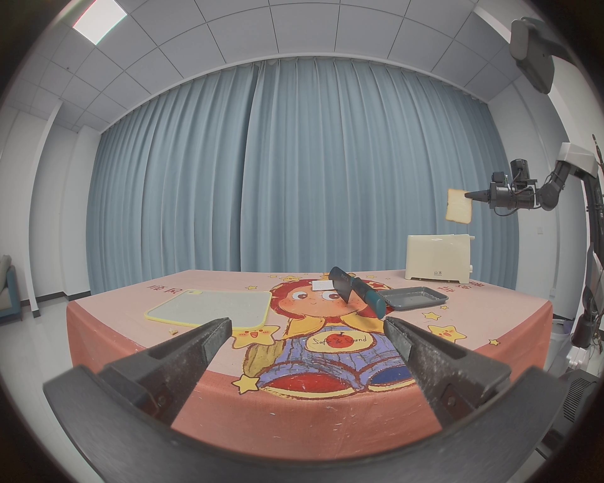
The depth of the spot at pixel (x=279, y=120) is 120 cm.
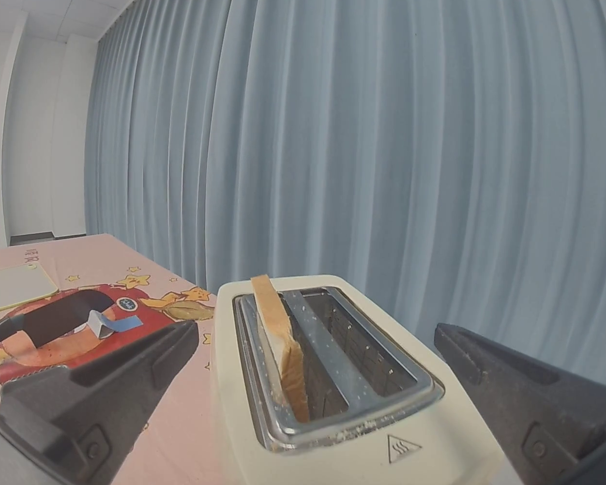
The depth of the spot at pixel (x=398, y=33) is 62 cm.
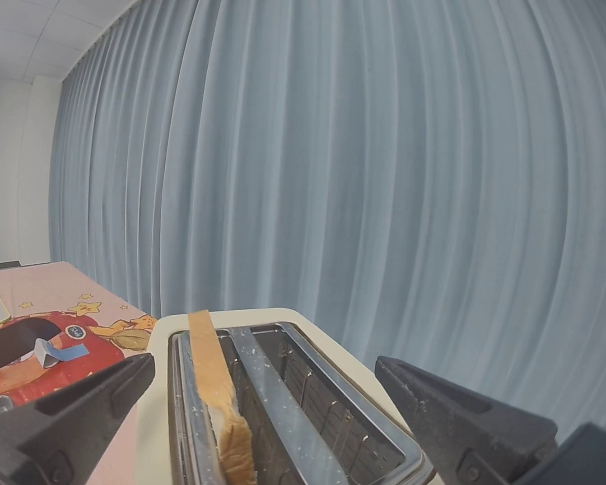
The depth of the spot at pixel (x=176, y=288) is 107 cm.
